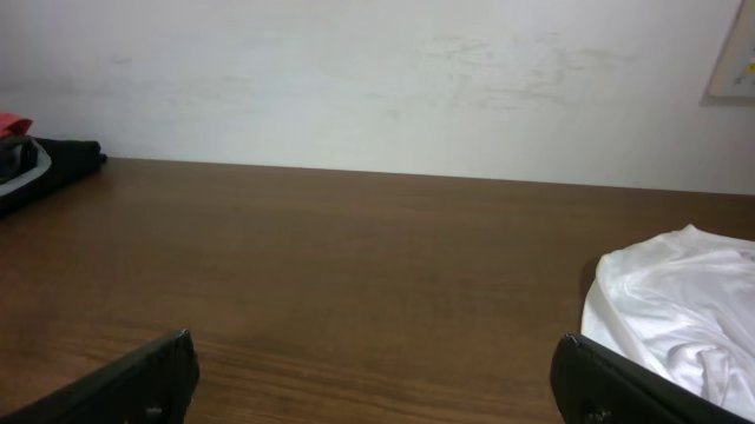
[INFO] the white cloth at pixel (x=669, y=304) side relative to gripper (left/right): right
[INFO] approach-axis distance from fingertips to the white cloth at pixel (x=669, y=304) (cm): 20
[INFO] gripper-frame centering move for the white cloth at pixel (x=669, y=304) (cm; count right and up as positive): (26, -14)
